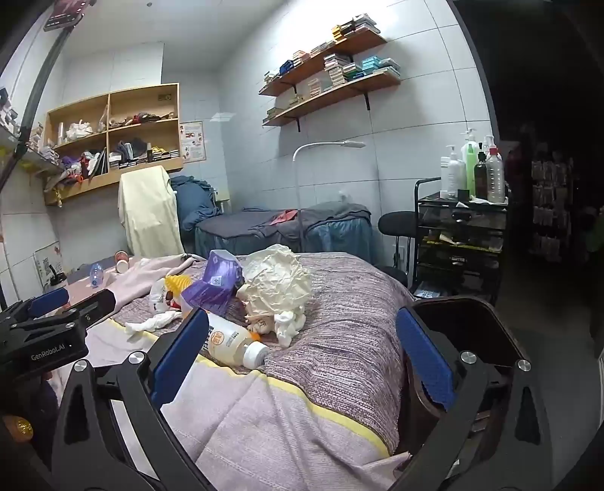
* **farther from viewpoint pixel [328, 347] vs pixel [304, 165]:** Pixel [304, 165].
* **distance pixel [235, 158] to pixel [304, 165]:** 1.36 metres.
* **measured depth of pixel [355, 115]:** 1.33 metres.
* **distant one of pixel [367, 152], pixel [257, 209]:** Pixel [257, 209].
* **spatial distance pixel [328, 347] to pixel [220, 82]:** 3.72 metres.
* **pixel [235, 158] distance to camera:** 2.77 metres.
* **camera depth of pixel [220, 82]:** 2.69 metres.
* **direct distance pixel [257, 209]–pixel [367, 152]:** 1.55 metres.
